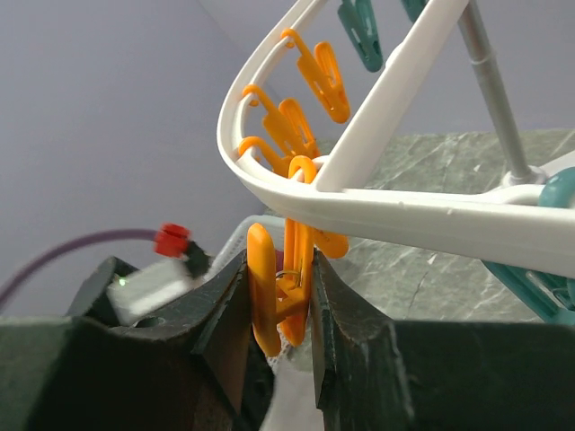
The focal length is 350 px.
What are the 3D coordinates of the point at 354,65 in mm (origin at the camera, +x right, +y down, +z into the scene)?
(126, -310, 736)

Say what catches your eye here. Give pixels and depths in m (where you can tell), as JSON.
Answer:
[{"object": "orange plastic clip peg", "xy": [269, 305], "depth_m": 0.129}, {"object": "big white plastic oval hanger", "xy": [386, 214]}]

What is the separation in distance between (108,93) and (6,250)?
14.58 inches

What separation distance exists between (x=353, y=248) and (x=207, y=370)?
0.643 m

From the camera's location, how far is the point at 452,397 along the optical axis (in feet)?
0.098

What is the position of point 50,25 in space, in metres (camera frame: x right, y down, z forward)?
(-0.470, -0.362, 0.673)

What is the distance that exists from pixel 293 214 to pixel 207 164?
813 mm

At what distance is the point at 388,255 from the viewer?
24.95 inches

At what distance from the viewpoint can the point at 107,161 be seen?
76.0 cm

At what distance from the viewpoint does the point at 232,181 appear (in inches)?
37.64

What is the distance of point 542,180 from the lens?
0.512 metres

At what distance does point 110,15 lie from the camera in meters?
0.732

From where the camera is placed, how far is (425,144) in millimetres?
750

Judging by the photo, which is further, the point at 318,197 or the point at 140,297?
the point at 140,297

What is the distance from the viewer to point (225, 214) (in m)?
0.953

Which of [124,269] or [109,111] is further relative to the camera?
[109,111]

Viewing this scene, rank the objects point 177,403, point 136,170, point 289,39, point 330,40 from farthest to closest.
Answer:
point 136,170 > point 330,40 > point 289,39 > point 177,403

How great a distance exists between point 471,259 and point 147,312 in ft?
1.603
